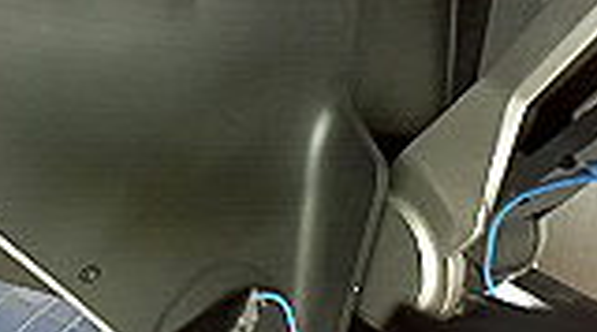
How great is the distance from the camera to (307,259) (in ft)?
0.868

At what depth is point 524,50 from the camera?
200 mm

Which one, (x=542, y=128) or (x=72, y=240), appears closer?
(x=72, y=240)

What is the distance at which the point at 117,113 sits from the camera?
0.542ft

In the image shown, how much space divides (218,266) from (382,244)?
0.122 m

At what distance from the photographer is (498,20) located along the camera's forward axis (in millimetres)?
365

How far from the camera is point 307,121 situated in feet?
0.773

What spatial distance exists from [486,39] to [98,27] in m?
0.372

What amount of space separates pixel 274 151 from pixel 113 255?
0.113 metres

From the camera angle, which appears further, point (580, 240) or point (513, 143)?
point (580, 240)

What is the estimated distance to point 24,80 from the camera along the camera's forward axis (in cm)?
14.1

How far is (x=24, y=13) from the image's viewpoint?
13.7cm

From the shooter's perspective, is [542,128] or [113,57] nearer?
[113,57]

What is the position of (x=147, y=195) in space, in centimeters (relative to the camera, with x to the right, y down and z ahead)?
(-8.4, 1.7, 18.3)

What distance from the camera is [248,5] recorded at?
0.630 feet

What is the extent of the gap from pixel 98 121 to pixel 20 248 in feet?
0.226

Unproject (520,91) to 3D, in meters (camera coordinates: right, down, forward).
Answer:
(0.131, -0.044, 0.201)

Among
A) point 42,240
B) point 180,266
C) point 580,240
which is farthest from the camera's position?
point 580,240

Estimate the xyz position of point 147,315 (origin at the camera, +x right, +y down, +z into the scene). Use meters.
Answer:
(-0.090, 0.089, 0.195)

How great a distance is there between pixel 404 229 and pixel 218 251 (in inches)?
5.13

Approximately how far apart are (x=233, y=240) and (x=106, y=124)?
0.106m

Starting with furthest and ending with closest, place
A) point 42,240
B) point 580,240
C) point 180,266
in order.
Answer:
1. point 580,240
2. point 180,266
3. point 42,240

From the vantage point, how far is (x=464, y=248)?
220mm
